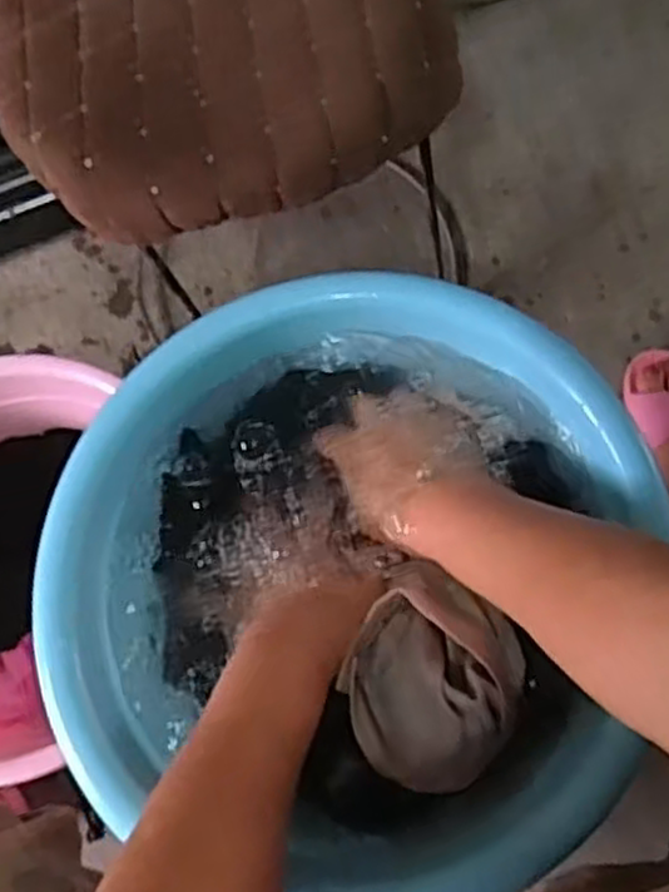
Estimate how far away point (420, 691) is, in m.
0.46
